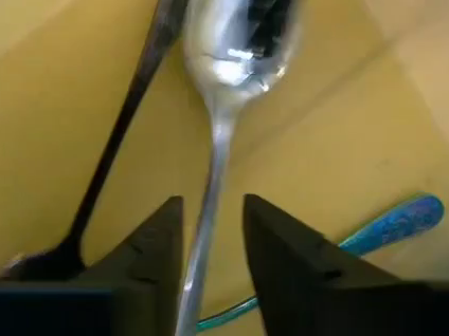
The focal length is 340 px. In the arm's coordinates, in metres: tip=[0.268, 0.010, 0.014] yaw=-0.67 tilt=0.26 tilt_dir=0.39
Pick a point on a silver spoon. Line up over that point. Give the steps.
Silver spoon: at (240, 31)
Going straight down, the gripper lands at: (200, 191)
Offset right in the picture ≈ 0.012 m
Offset up in the picture ≈ 0.058 m
Picture right, in the arm's axes = (cos(yaw), sin(yaw)) = (cos(-0.67), sin(-0.67)) = (0.784, -0.621)
Picture up, in the arm's axes = (-sin(yaw), cos(yaw)) = (0.621, 0.784)
Move = offset right × picture right + offset up × picture up = 0.012 × (0.784, -0.621) + 0.058 × (0.621, 0.784) = (0.045, 0.038) m
Target = tip + move = (0.268, 0.010) + (0.045, 0.038) = (0.313, 0.048) m
Length of the move = √(0.045² + 0.038²) = 0.059 m
Lined up before moving (within 0.02 m)? 0.059 ≥ 0.02, so no
